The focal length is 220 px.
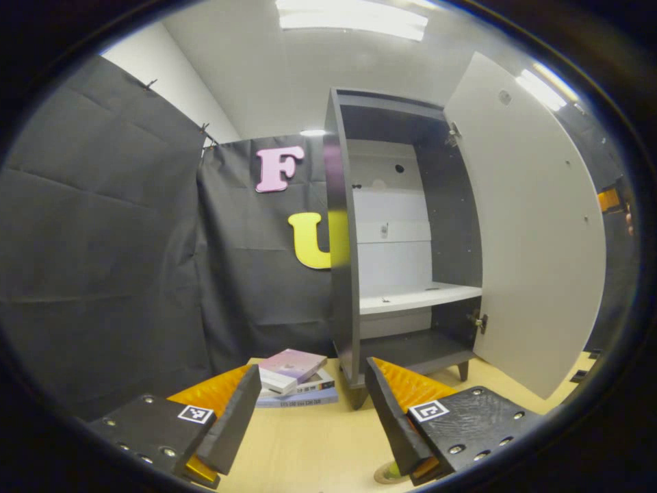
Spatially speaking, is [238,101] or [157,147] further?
[238,101]

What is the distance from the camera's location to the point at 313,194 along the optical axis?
1140 mm

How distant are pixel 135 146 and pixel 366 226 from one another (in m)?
1.005

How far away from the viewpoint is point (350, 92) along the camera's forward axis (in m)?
0.492

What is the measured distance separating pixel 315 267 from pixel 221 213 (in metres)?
0.568

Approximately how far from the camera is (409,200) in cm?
77.7

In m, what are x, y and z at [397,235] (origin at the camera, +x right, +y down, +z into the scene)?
(0.250, -0.043, 0.756)

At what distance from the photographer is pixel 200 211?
3.211ft

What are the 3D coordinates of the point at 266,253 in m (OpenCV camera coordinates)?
(-0.290, 0.035, 0.997)

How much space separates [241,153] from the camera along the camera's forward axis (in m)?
1.179

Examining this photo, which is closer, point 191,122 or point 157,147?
point 157,147

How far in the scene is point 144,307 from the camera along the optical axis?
1.828 ft

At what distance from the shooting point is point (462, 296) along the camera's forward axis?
1.482 ft

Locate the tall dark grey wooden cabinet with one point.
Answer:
[341,239]

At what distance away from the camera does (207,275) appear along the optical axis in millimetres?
927

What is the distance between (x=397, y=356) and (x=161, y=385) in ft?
2.864

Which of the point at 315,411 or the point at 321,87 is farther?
the point at 321,87

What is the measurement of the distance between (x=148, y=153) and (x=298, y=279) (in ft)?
3.178
